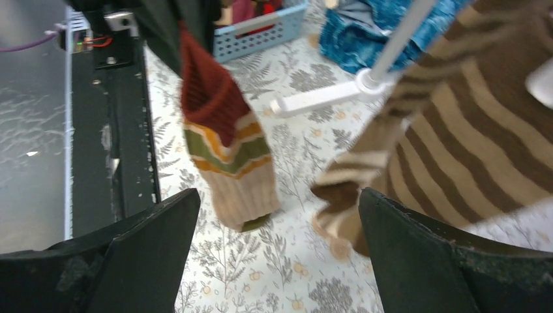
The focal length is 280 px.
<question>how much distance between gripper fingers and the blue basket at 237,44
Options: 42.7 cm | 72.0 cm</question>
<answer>42.7 cm</answer>
